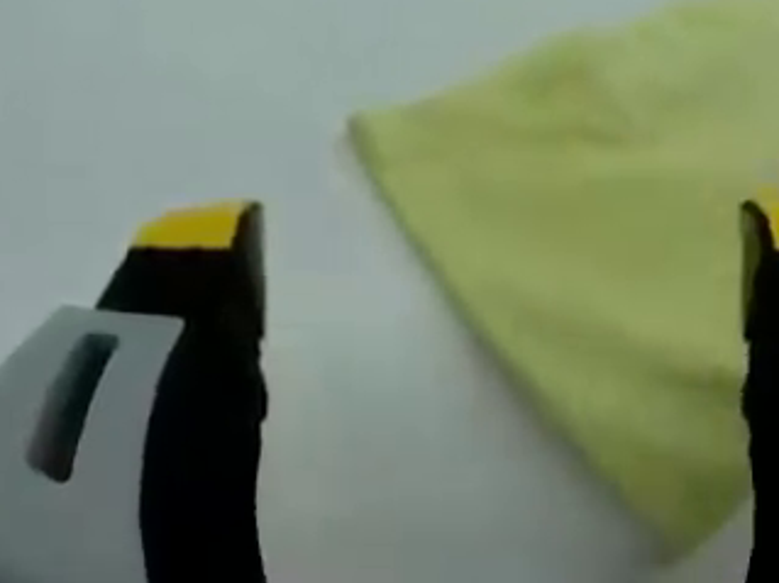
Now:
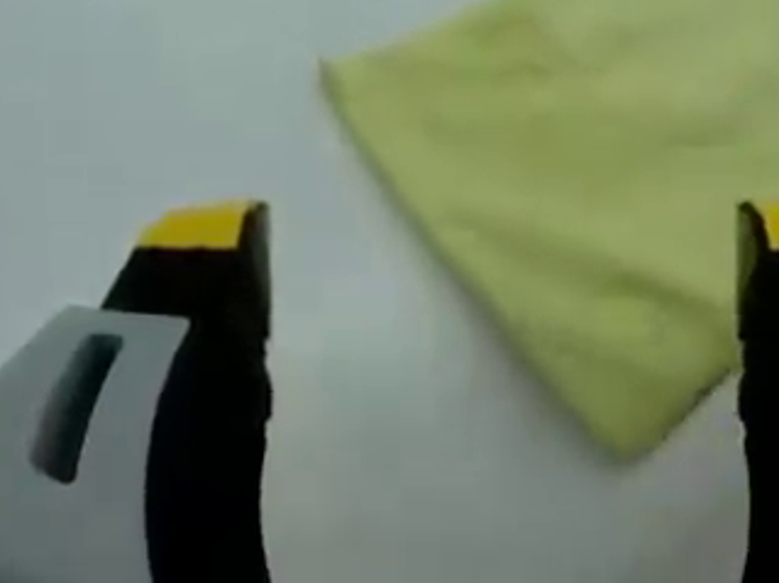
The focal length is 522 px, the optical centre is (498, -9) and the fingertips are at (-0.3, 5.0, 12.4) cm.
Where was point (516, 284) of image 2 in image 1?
[563, 374]
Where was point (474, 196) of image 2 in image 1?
[516, 273]
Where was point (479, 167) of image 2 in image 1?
[528, 244]
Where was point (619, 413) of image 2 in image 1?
[663, 507]
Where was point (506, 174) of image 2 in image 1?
[556, 253]
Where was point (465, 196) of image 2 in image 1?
[506, 273]
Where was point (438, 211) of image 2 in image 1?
[478, 288]
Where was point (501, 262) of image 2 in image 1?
[546, 348]
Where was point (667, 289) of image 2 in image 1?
[717, 378]
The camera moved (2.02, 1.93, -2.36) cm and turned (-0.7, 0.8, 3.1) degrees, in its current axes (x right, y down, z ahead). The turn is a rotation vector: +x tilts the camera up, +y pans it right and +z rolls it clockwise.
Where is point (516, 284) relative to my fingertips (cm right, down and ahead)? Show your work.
Match in image 1: (563, 374)
Lens distortion: too large to triangulate
Depth by eye ≈ 15.8 cm
Right of the camera ≈ 0.6 cm
Down from the camera ≈ 10.0 cm
From the fingertips = (right, down, depth) − fingertips = (0.6, 10.0, 15.8) − (-0.3, 5.0, 12.4) = (0.9, 5.0, 3.4) cm
Would the fingertips close on that exact spot? no
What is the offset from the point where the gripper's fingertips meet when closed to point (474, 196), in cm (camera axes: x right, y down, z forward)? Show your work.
Match in image 1: (516, 273)
Lens distortion: too large to triangulate
Depth by eye ≈ 18.4 cm
Right of the camera ≈ -0.9 cm
Down from the camera ≈ 7.7 cm
From the fingertips = (right, down, depth) − fingertips = (-0.9, 7.7, 18.4) − (-0.3, 5.0, 12.4) = (-0.6, 2.7, 6.0) cm
Would the fingertips close on that exact spot? no
